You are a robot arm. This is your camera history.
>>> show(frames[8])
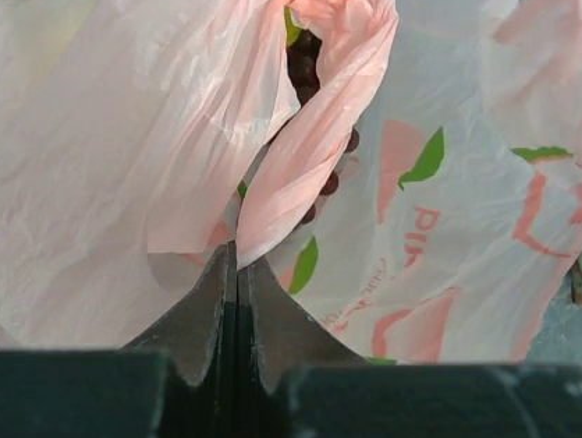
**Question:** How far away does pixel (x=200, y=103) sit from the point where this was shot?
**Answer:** Roughly 133 millimetres.

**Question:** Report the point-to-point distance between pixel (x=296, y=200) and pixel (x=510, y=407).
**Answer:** ~101 millimetres

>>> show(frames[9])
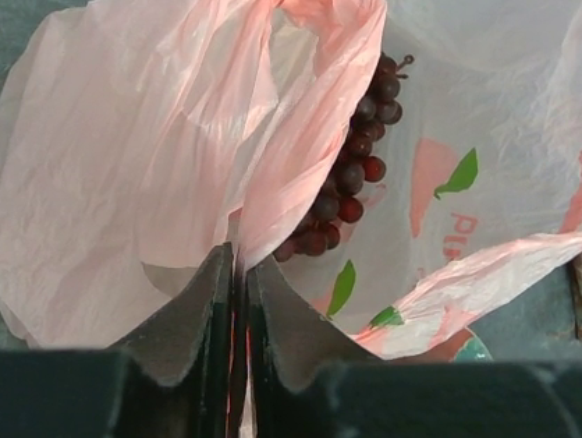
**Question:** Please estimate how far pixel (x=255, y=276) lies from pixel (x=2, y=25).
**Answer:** I get 269 millimetres.

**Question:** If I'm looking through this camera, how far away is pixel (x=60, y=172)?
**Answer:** I'd say 258 millimetres.

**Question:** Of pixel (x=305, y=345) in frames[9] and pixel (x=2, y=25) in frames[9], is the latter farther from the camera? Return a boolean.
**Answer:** true

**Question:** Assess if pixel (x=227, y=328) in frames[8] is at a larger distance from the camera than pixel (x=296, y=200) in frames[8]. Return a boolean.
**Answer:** false

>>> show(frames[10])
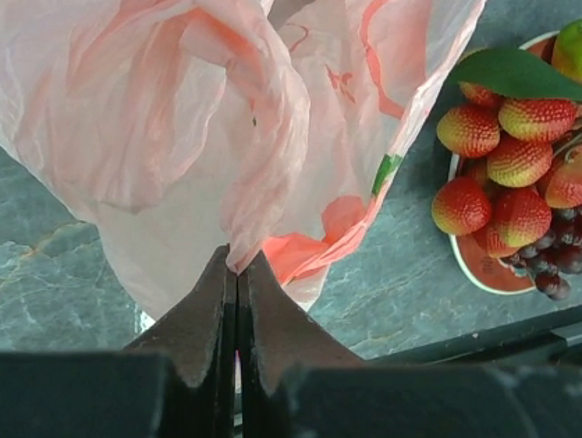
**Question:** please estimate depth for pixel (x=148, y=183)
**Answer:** About 194 millimetres.

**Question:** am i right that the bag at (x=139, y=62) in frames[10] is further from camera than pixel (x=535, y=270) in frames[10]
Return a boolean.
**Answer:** false

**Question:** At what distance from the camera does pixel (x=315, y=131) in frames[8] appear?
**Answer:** It's 138 millimetres away.

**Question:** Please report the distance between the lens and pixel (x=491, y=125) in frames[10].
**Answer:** 360 millimetres.

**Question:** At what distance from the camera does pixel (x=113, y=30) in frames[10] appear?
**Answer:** Looks like 184 millimetres.

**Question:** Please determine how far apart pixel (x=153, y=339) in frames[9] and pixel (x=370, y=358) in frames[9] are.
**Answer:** Somewhere around 33 millimetres.

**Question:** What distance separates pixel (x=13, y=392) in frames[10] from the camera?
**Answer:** About 32 millimetres from the camera.

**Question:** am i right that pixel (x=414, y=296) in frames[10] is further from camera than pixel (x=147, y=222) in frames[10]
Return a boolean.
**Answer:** true

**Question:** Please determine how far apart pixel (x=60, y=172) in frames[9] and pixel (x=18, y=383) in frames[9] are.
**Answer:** The distance is about 248 millimetres.

